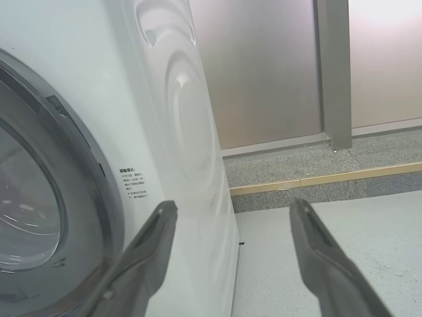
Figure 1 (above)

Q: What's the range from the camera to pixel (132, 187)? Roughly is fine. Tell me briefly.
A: Maybe 0.42 meters.
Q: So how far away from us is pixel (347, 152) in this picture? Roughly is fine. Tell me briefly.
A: It's roughly 1.19 meters from the lens.
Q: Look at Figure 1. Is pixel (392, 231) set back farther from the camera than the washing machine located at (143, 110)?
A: yes
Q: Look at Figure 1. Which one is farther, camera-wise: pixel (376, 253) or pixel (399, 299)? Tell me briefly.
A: Pixel (376, 253) is further.
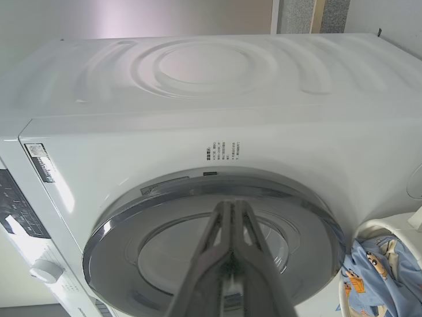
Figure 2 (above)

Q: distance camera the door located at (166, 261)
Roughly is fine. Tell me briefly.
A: I'd estimate 0.57 meters.
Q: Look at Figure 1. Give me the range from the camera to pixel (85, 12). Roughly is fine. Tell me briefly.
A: I'd say 0.35 meters.
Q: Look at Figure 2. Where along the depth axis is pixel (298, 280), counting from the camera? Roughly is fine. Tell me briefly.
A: 0.59 meters.
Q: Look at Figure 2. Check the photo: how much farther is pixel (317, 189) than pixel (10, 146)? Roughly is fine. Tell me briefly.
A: Around 0.06 meters, I think.
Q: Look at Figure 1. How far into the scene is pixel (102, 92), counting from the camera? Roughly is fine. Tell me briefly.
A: Looks like 0.38 meters.
